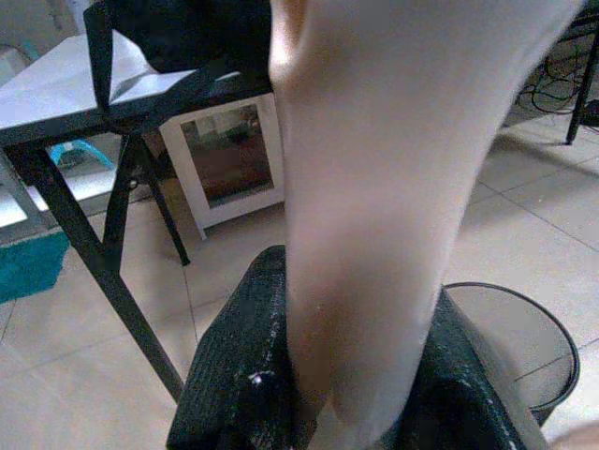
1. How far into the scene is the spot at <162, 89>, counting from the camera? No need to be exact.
Approx. 14 inches.
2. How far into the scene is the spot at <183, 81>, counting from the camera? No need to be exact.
Approx. 14 inches.
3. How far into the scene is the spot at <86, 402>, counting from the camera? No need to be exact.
Approx. 33 inches.
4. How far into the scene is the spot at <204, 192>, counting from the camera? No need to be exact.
Approx. 48 inches.
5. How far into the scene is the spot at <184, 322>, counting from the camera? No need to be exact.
Approx. 39 inches.
